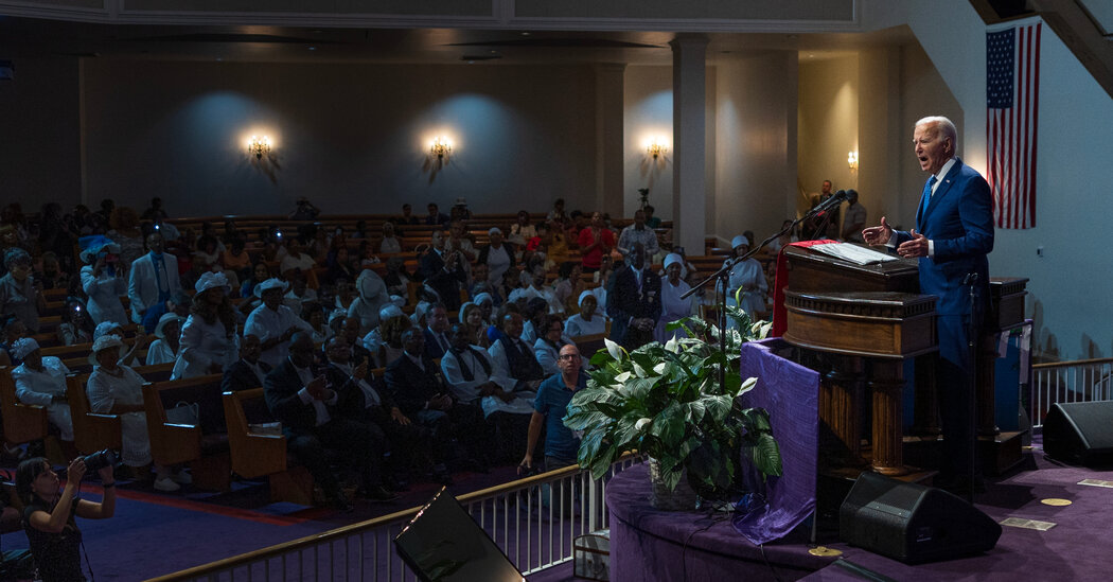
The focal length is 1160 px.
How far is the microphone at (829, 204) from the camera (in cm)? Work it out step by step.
Edge pixels: (810, 208), (847, 196)
Real size across the view ≈ 13.4 cm
Size in the image = √((847 − 810)² + (208 − 196)²) = 39 px
Distance from the camera = focal length × real size / size in the image = 1160 × 13.4 / 39 = 398.6 cm
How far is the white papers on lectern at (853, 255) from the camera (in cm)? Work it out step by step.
Edge pixels: (808, 247), (898, 260)
Real size across the view ≈ 33.9 cm
Size in the image = √((898 − 808)² + (260 − 247)²) = 91 px
Distance from the camera = focal length × real size / size in the image = 1160 × 33.9 / 91 = 432.1 cm
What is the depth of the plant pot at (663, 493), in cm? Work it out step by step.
Edge pixels: (656, 460), (657, 508)
Real size across the view ≈ 18.1 cm
Size in the image = √((657 − 656)² + (508 − 460)²) = 48 px
Distance from the camera = focal length × real size / size in the image = 1160 × 18.1 / 48 = 437.4 cm
